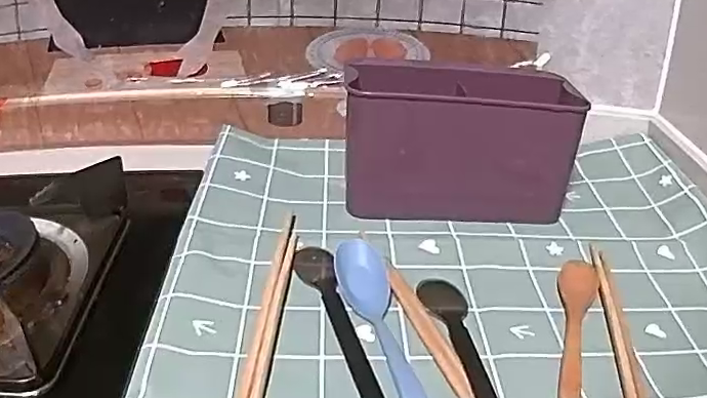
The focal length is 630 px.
In the camera image, is the wooden spoon at (580, 284) up or down from the purple utensil holder at (438, 141)?
down

Which side of the image would the wooden spoon at (580, 284) move toward on its way to the purple utensil holder at (438, 141), the left or the right?
left

Where is the blue spoon at (364, 280) relative to the wooden spoon at (580, 284) in the image, left or right?
left

Quick one: the purple utensil holder at (438, 141) wider than 0.12 meters?
Yes

To bring the blue spoon at (364, 280) over to the purple utensil holder at (438, 141), does the robot need to move it down or up in the image?
up

